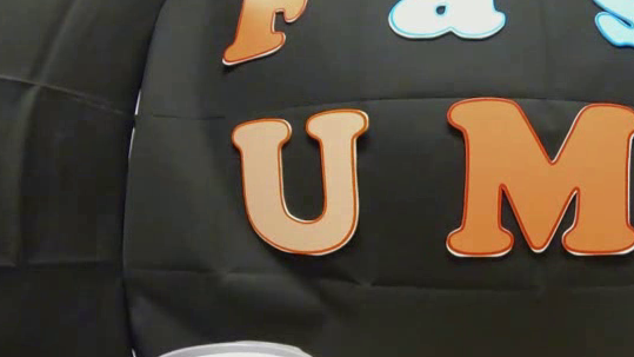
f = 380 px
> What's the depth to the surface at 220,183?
Approx. 0.700m.
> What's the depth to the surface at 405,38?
Approx. 0.628m.
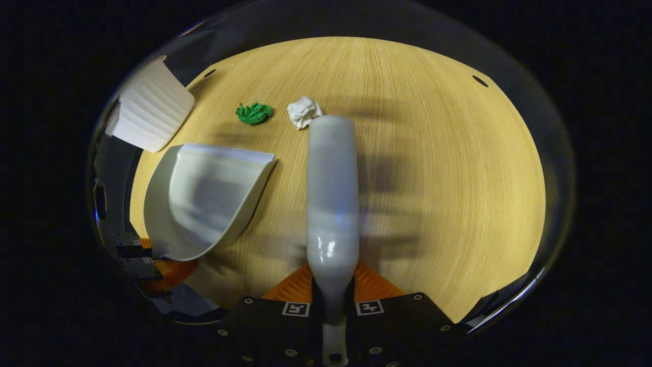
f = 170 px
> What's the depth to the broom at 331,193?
Approx. 0.106m.
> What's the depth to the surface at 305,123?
Approx. 0.172m.
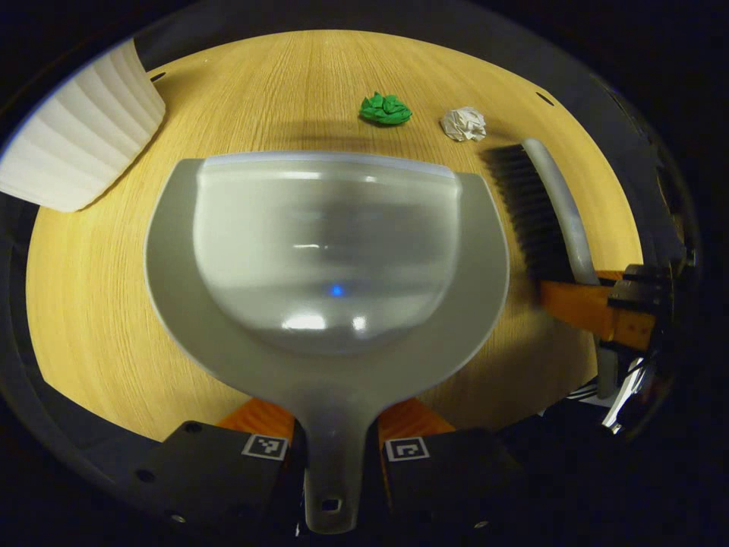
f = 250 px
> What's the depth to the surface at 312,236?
Approx. 0.146m.
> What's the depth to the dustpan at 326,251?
Approx. 0.147m.
